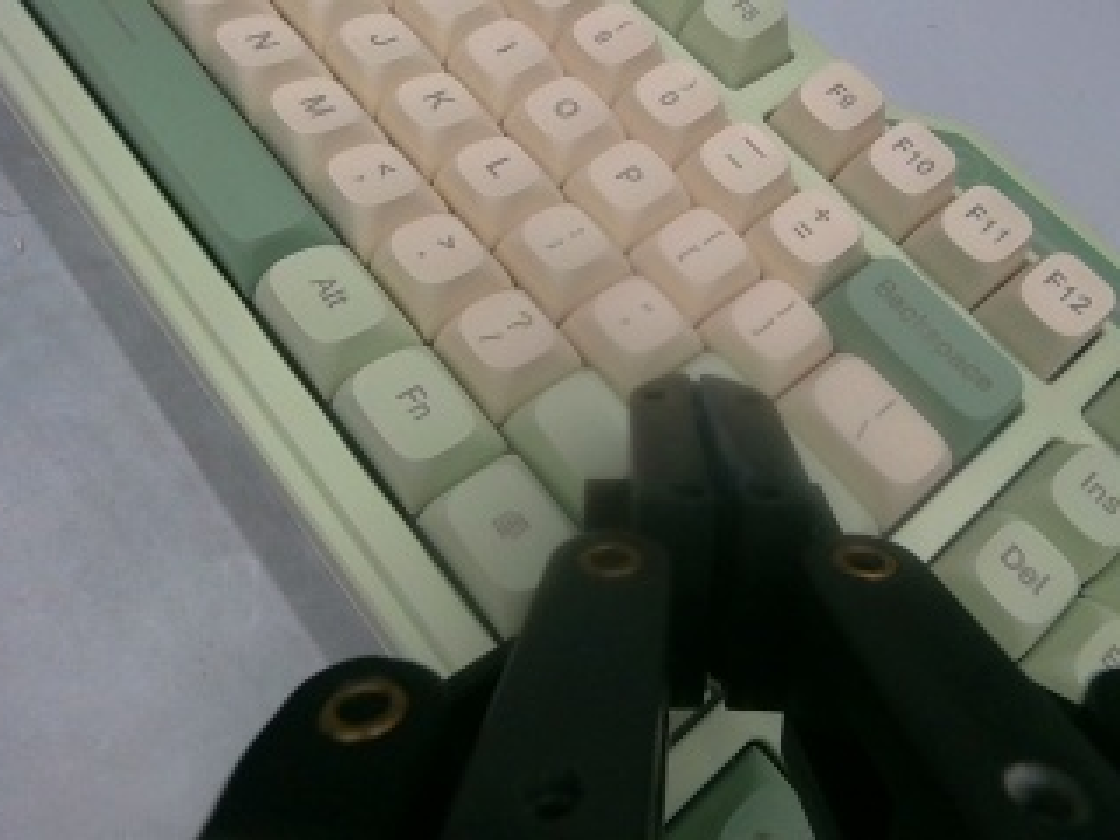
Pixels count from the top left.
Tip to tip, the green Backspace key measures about 3.6 cm.
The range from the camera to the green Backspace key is 12.7 cm.
